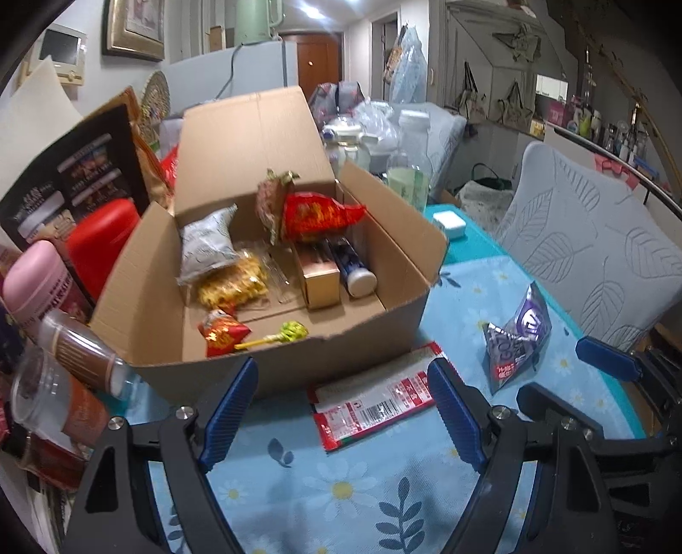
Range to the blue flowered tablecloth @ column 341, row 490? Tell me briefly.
6.0 inches or so.

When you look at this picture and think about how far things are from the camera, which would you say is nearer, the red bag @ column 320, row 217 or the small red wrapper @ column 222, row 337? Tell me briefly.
The small red wrapper, by the look of it.

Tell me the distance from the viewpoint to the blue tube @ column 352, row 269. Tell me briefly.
11.2 inches, roughly.

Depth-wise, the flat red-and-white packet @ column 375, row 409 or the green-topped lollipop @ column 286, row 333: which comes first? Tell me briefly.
Looks like the flat red-and-white packet.

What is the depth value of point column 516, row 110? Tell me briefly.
Depth: 60.3 inches.

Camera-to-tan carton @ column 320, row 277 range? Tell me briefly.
Depth: 10.2 inches.

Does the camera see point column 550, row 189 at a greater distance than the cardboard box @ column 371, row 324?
yep

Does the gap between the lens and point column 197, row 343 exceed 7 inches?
yep

